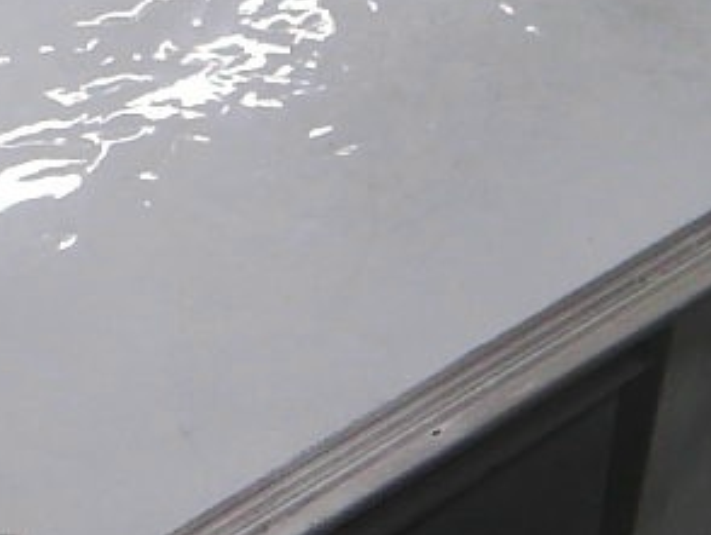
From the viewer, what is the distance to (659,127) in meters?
0.320

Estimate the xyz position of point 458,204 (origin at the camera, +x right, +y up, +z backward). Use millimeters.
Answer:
(25, 16, -301)

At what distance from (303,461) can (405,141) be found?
8.2 cm

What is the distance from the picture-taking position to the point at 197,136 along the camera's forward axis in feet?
0.899

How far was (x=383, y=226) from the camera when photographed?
0.294 m

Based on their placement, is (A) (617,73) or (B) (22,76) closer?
(B) (22,76)

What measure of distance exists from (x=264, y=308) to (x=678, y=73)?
125mm

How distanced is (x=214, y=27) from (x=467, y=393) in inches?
4.35

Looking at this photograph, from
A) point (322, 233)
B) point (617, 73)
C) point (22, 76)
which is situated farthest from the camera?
point (617, 73)

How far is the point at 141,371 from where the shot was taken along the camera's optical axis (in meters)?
0.275

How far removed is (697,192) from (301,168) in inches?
4.34

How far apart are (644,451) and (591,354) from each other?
19.2cm

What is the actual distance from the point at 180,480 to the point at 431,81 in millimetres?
114

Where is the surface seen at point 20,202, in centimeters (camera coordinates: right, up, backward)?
(-7.5, 1.5, -26.0)

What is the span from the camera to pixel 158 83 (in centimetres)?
27.0

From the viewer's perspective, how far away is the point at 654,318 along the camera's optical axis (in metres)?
0.321

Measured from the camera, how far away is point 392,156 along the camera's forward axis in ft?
0.962

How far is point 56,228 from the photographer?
0.866ft

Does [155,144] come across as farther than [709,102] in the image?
No

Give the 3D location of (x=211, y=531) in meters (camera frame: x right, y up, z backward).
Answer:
(-0.035, -0.063, -0.284)

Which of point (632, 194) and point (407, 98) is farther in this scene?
point (632, 194)

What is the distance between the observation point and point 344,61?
28.6 centimetres

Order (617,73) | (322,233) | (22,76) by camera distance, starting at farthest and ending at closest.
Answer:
(617,73)
(322,233)
(22,76)
